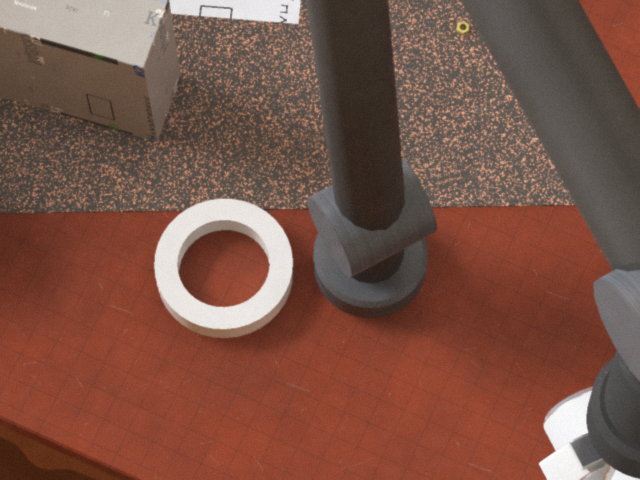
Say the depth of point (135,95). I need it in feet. Relative to the camera, point (135,95) sits at a depth of 6.4 feet.
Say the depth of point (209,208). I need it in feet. Relative to the camera, point (209,208) sits at a depth of 6.5 feet.
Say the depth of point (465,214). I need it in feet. Relative to the camera, point (465,214) sits at a depth of 6.6 feet.
